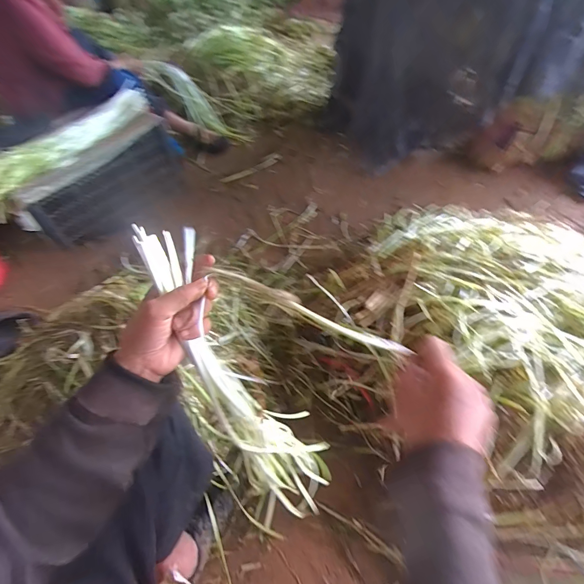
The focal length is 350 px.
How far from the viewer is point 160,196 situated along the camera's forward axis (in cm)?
126.6

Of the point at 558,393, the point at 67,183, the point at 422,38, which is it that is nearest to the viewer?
the point at 558,393

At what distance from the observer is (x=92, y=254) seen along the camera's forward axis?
3.862 feet

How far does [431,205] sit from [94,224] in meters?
1.139

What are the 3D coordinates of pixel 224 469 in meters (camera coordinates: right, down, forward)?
(-0.135, 0.356, 0.694)

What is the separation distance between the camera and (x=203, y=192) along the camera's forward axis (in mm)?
1353

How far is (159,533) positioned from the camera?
1.707ft

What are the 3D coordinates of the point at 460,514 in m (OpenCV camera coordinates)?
(0.122, 0.162, 0.250)

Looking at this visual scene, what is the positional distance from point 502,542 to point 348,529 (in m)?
0.267

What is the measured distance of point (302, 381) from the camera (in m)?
0.824

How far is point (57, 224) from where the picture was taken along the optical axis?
3.545 ft

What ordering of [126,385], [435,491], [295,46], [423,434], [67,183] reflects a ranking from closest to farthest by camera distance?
[435,491]
[423,434]
[126,385]
[67,183]
[295,46]

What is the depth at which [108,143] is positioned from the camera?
3.659 ft

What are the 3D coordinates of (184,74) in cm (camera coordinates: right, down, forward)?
(-45.9, -92.4, 146.8)

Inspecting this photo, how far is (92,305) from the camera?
0.733 m

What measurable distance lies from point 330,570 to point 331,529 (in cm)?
6.3

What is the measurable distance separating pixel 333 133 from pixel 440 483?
1.529 m

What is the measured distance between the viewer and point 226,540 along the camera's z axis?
67.0 cm

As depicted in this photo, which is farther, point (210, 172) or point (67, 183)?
point (210, 172)

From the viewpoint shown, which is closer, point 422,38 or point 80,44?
point 422,38

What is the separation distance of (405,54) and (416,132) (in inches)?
10.62

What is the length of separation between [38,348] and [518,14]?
1.624 metres

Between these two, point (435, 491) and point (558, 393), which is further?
point (558, 393)
